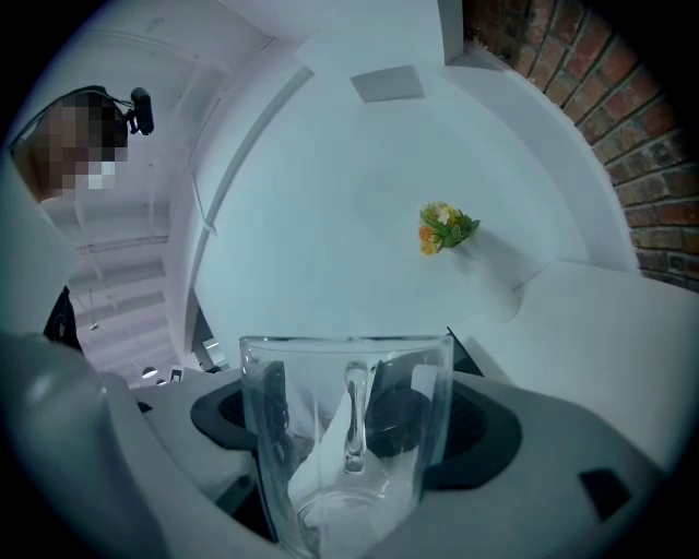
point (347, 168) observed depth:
0.55 m
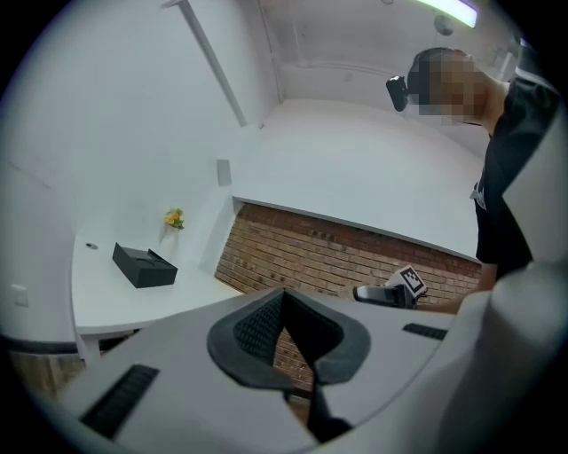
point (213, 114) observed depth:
0.81 m
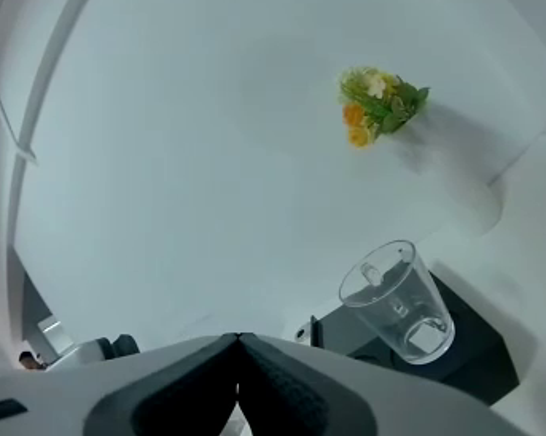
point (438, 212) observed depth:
0.48 m
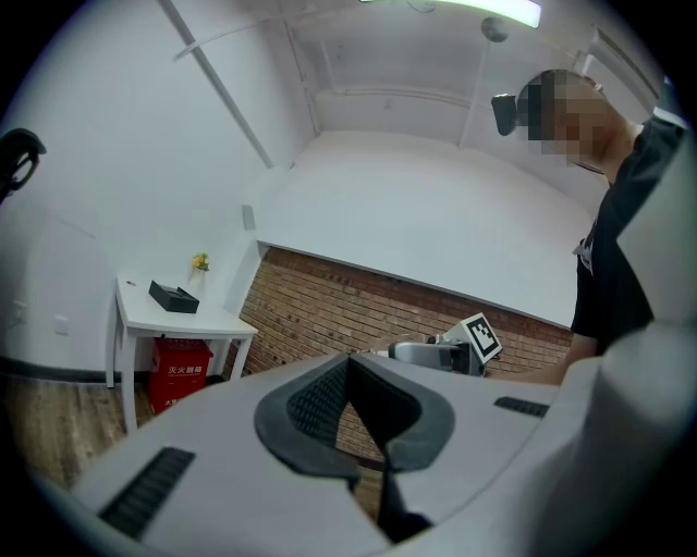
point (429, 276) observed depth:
1.01 m
